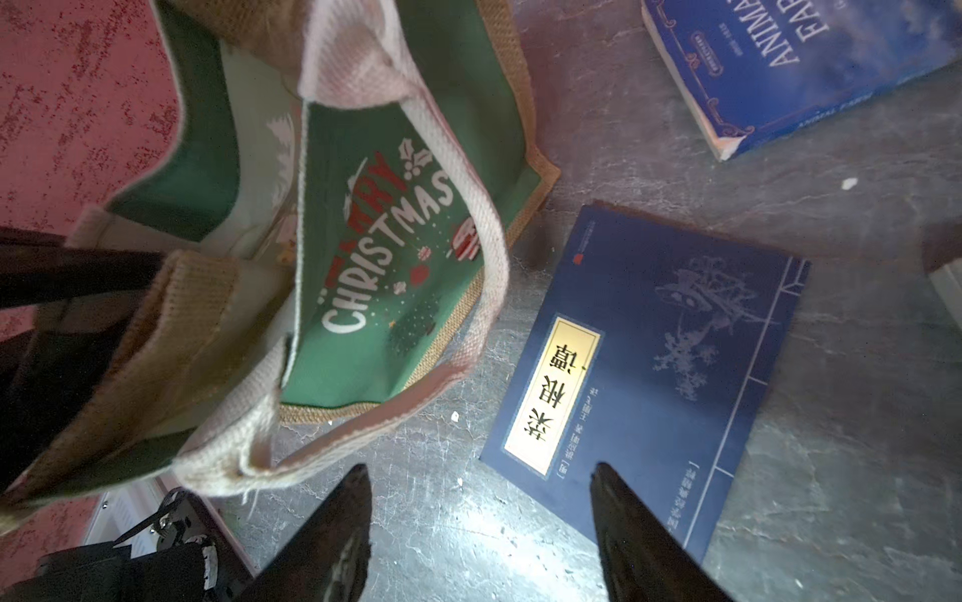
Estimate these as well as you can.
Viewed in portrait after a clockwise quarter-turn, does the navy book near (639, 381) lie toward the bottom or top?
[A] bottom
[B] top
[A]

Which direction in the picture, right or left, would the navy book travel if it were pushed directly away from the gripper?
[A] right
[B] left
[A]

